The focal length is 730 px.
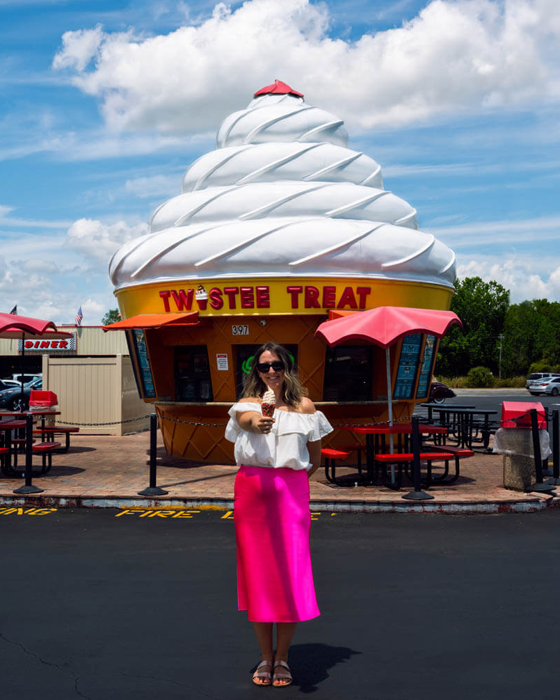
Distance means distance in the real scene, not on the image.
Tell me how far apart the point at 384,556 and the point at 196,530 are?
2.30m

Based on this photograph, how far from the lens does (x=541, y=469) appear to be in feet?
32.9

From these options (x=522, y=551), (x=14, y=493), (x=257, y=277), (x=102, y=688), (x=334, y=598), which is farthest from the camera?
(x=257, y=277)

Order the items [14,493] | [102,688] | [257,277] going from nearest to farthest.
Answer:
[102,688], [14,493], [257,277]

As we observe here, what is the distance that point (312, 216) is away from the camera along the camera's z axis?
12757mm

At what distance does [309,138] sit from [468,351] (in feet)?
202

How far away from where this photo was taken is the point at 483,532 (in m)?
8.10

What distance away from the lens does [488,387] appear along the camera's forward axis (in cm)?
5740

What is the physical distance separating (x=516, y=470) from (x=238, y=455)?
269 inches

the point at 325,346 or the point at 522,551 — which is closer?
the point at 522,551

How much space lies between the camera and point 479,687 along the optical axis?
13.4ft

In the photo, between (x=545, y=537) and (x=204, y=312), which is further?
(x=204, y=312)

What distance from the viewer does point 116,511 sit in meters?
9.40

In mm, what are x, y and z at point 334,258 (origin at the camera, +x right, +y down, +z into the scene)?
(923, -1538, 12300)

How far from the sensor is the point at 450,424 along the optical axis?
1670cm

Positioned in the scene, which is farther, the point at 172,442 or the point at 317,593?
the point at 172,442

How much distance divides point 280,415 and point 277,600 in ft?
3.45

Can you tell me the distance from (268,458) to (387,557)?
10.7 ft

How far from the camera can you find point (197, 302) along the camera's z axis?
1254cm

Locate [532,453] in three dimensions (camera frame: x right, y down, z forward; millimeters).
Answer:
(3424, 1400, 9935)

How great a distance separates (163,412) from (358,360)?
3920 millimetres

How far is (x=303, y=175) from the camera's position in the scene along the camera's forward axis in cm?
1337

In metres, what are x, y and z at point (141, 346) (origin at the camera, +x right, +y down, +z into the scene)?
(-2.60, -0.06, 13.77)
